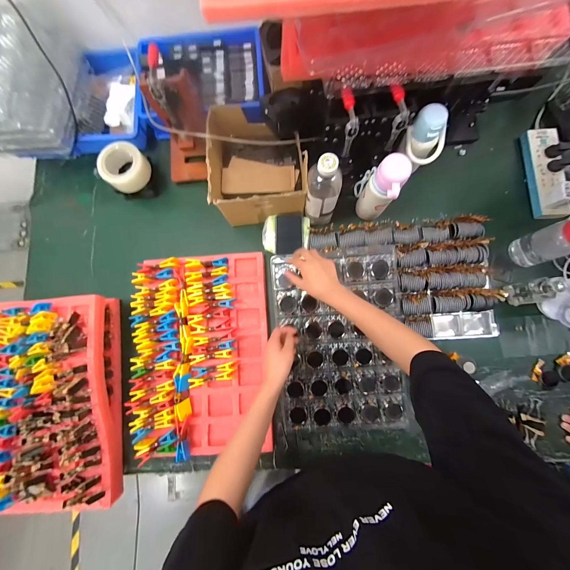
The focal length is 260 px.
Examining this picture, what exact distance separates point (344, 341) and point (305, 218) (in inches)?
13.24

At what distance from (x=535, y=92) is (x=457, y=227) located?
0.47 m

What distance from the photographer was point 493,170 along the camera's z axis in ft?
2.43

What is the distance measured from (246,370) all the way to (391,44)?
74.6 centimetres

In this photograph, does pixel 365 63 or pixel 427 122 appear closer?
pixel 365 63

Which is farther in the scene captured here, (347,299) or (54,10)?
(54,10)

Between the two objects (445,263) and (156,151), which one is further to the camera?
(156,151)

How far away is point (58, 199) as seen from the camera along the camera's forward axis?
777mm

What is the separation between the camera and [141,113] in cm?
72.2

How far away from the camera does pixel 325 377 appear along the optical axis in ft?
2.12

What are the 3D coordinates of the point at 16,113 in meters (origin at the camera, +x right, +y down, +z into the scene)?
(-0.620, -0.396, 0.600)

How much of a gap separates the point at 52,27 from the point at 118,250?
0.57 meters

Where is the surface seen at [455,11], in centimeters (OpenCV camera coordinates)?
(29.9, -47.8, 45.5)

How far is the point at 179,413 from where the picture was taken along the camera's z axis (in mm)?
629

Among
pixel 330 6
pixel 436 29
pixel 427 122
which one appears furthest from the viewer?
pixel 427 122

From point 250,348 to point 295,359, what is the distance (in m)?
0.13

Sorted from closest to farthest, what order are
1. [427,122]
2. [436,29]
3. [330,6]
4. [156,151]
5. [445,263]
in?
[330,6] < [436,29] < [427,122] < [445,263] < [156,151]

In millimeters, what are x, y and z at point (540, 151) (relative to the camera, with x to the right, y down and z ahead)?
(693, -362, 704)

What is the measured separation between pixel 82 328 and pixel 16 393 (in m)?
0.22

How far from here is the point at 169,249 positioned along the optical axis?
831mm

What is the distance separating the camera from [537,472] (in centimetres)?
22.4

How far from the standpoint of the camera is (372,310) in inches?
18.76

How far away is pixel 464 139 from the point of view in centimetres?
76.3
